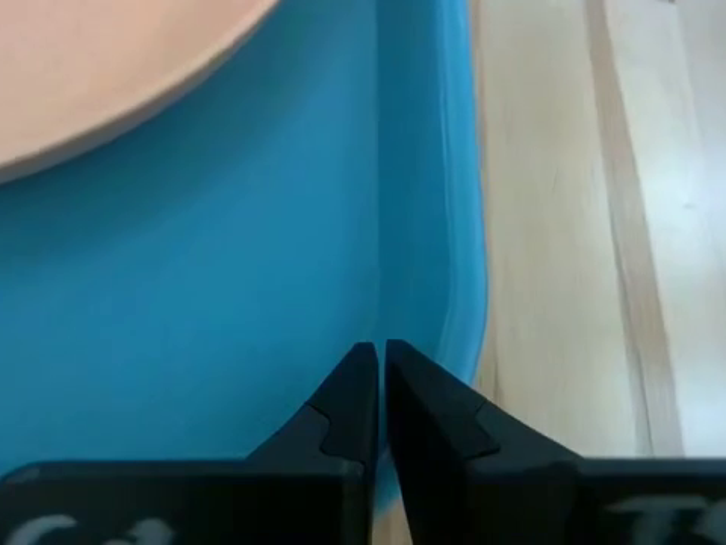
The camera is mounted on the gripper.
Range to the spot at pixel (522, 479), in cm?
4.5
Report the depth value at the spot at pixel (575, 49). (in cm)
18.5
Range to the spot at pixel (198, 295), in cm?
12.8
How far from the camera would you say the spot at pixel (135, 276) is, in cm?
12.6
